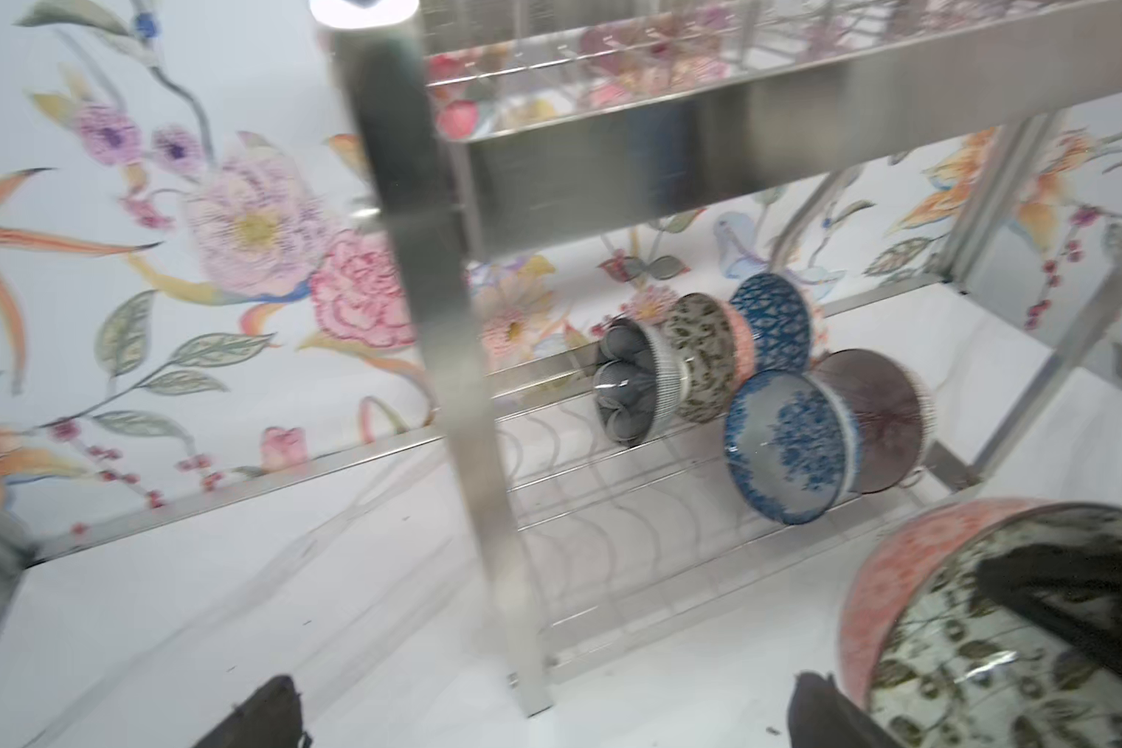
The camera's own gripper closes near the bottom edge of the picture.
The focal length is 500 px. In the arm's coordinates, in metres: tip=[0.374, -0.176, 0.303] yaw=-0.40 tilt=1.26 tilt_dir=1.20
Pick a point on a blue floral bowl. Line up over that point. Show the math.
Blue floral bowl: pixel (791, 428)
Going straight down, the gripper lands: below the image
Offset right in the image ≈ 0.203 m
Offset up in the image ≈ 0.273 m
Image right, in the arm's axes = (cos(yaw), sin(yaw)) = (cos(-0.40), sin(-0.40)) = (0.921, -0.389)
Image up, in the arm's axes = (-sin(yaw), cos(yaw)) = (0.389, 0.921)
Move = offset right × image right + offset up × image up = 0.203 × (0.921, -0.389) + 0.273 × (0.389, 0.921) = (0.293, 0.172) m
New position = tip + move = (0.374, -0.176) + (0.293, 0.172) = (0.667, -0.004) m
Length of the move = √(0.293² + 0.172²) = 0.340 m
Lined up to begin with (within 0.02 m)? 0.340 ≥ 0.02, so no
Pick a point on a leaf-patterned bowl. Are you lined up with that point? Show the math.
Leaf-patterned bowl: pixel (1027, 726)
Going straight down, the gripper lands: below the image
Offset right in the image ≈ 0.176 m
Offset up in the image ≈ 0.026 m
Image right, in the arm's axes = (cos(yaw), sin(yaw)) = (cos(-0.40), sin(-0.40)) = (0.921, -0.389)
Image up, in the arm's axes = (-sin(yaw), cos(yaw)) = (0.389, 0.921)
Move = offset right × image right + offset up × image up = 0.176 × (0.921, -0.389) + 0.026 × (0.389, 0.921) = (0.172, -0.045) m
New position = tip + move = (0.374, -0.176) + (0.172, -0.045) = (0.546, -0.221) m
Length of the move = √(0.172² + (-0.045)²) = 0.178 m
Lined up (within 0.02 m)? 0.178 ≥ 0.02, so no
